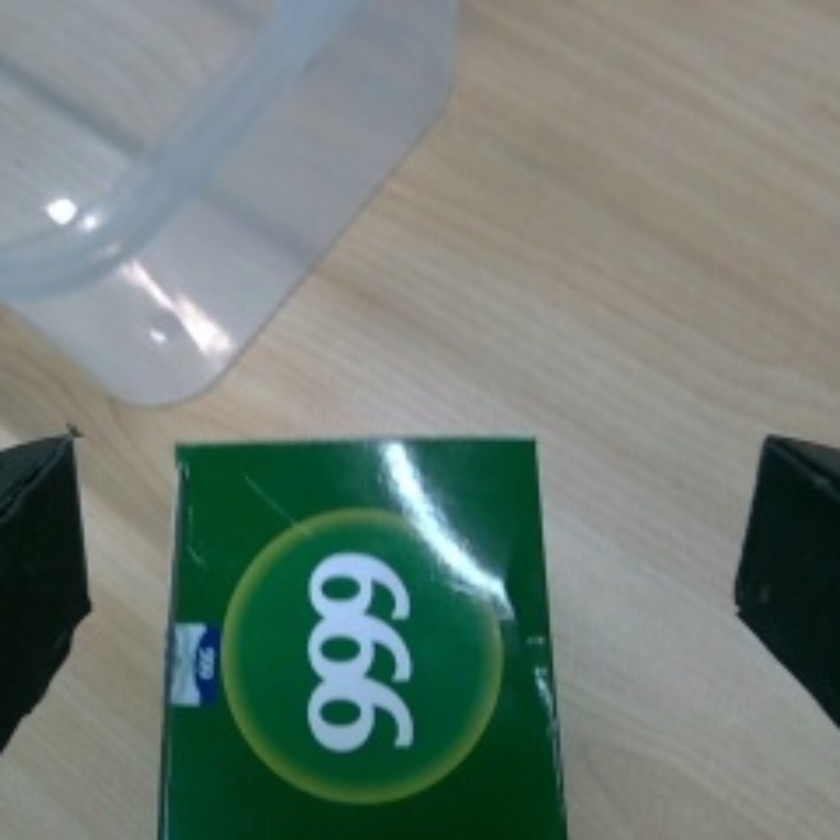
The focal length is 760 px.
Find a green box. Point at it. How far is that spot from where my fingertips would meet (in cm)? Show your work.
Where the fingertips would meet: at (401, 464), depth ≈ 11.2 cm
Green box: at (365, 726), depth ≈ 14.0 cm
Ahead = object depth - fingertip depth = 14.0 - 11.2 = 2.8 cm
Right of the fingertips ≈ -0.4 cm
Down from the fingertips ≈ 5.0 cm
Distance = √(ahead² + right² + down²) = √(2.8² + (-0.4)² + 5.0²) = 5.7 cm
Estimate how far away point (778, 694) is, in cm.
20.5
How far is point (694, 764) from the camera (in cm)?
20.2
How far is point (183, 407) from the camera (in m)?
0.25
